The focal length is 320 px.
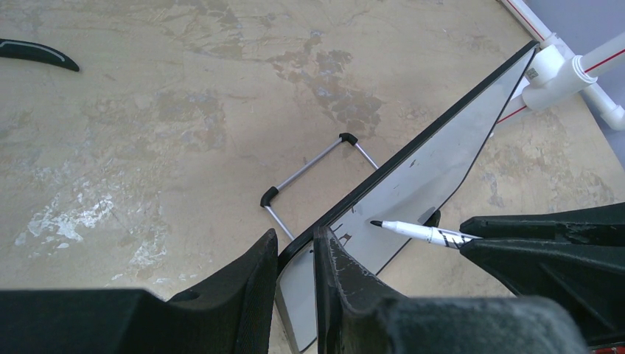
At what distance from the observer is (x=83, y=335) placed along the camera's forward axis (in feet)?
0.10

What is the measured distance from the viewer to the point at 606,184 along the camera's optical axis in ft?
1.88

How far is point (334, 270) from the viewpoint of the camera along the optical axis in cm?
9.0

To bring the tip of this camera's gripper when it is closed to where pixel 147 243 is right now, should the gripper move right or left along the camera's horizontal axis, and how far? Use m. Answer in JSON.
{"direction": "left", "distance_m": 0.159}

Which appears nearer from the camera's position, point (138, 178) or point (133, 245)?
point (133, 245)

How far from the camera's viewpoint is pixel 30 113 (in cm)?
31.3

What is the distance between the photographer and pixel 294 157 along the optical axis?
0.39 metres

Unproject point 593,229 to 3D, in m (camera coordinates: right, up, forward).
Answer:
(0.145, -0.026, 0.164)

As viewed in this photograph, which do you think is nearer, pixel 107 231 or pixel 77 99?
pixel 107 231

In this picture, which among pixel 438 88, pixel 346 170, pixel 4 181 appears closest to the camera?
pixel 4 181

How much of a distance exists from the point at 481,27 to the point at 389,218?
55.8cm

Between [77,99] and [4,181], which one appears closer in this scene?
[4,181]

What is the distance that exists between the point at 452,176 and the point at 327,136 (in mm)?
166

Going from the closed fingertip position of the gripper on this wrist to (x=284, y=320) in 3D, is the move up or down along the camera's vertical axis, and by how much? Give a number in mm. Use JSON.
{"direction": "down", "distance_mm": 68}

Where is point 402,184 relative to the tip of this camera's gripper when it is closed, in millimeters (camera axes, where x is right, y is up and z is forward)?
(64, 21, 61)

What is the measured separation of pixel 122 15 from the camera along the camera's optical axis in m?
0.38

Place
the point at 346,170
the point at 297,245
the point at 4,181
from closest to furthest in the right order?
the point at 297,245, the point at 4,181, the point at 346,170

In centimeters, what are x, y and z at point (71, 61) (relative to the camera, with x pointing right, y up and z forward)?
(-26.2, 12.6, 33.4)

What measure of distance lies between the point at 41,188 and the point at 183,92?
6.67 inches

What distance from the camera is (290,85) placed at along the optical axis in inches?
16.63

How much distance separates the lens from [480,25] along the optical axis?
0.61 meters

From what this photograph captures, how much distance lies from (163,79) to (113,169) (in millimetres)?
122

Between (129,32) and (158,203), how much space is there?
0.21 metres

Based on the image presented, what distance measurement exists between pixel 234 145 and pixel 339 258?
0.971ft

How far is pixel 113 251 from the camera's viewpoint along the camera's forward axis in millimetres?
298

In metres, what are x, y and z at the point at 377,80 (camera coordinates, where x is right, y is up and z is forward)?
(0.091, 0.149, 0.476)

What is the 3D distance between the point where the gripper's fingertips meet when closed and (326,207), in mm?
235
